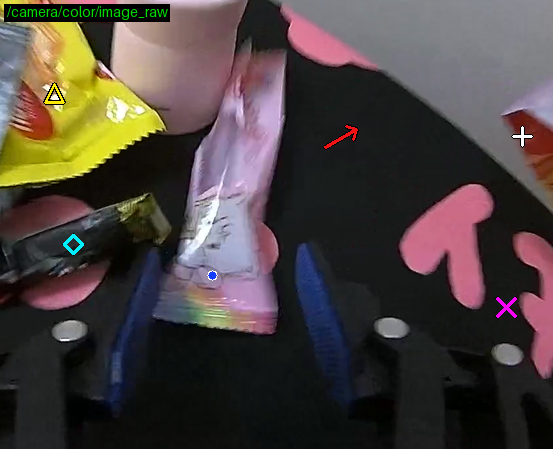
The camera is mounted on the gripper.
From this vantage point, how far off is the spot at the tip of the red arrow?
~0.191 m
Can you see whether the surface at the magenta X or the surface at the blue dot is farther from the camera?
the surface at the magenta X
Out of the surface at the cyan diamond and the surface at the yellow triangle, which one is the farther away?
the surface at the yellow triangle
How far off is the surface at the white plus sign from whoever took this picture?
~0.136 m
